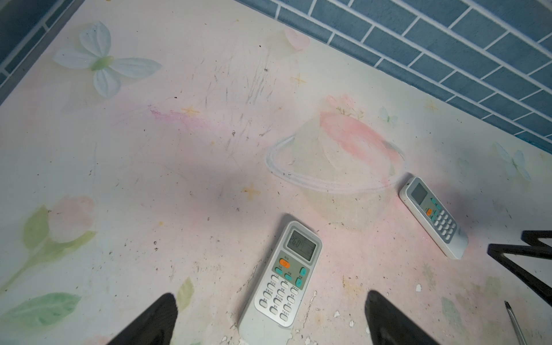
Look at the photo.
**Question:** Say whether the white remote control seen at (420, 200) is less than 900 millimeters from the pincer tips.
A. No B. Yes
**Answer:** B

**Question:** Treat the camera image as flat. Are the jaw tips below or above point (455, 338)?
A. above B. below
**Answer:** A

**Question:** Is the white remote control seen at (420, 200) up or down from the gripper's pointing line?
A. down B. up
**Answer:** A

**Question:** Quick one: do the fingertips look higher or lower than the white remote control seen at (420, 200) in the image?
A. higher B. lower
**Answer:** B

